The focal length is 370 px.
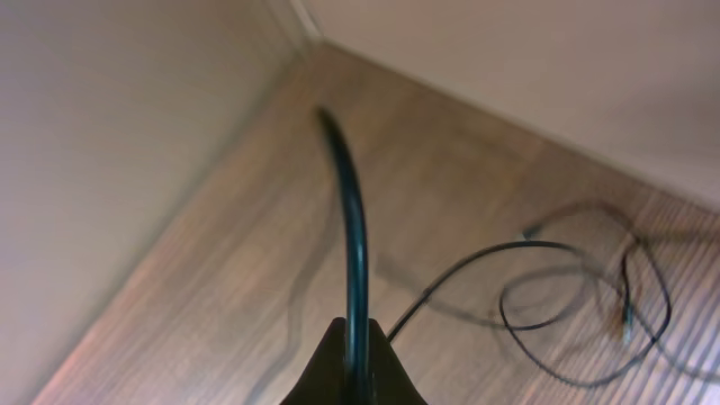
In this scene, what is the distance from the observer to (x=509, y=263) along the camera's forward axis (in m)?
0.388

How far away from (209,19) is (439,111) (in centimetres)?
32.0

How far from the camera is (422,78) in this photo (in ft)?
1.624

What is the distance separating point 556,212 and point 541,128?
0.102 m

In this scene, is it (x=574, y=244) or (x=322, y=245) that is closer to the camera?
(x=574, y=244)

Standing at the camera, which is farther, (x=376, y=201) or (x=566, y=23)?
(x=376, y=201)

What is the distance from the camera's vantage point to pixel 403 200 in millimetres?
450

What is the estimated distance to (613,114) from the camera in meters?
0.337

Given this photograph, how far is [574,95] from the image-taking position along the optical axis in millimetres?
346

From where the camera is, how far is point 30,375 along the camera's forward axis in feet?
1.748

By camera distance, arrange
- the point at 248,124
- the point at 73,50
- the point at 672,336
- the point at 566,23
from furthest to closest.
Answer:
1. the point at 248,124
2. the point at 73,50
3. the point at 672,336
4. the point at 566,23

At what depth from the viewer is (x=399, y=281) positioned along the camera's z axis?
1.374ft

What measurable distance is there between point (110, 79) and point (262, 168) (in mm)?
209

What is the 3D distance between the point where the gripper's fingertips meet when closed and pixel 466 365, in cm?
32.5

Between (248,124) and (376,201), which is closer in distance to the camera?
(376,201)

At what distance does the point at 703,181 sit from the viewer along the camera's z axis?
340mm

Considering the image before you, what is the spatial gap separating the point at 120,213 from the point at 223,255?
16.0cm

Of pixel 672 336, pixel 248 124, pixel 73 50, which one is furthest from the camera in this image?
pixel 248 124

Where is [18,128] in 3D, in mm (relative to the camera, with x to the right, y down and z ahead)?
(-350, -75, 375)

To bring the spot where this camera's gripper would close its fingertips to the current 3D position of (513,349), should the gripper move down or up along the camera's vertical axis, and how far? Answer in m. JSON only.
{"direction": "down", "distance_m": 0.112}

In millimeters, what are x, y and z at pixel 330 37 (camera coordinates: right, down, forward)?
(-41, -257, 571)

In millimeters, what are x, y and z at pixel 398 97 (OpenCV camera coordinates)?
(58, -143, 501)

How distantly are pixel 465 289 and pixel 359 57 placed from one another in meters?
0.363

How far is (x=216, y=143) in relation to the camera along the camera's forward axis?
1.877 ft

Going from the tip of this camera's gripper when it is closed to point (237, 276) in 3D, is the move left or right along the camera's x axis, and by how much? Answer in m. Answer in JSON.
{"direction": "left", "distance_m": 0.159}

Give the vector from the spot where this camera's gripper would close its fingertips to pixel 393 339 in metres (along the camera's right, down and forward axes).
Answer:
(0.041, 0.117, 0.306)

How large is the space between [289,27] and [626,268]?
543 millimetres
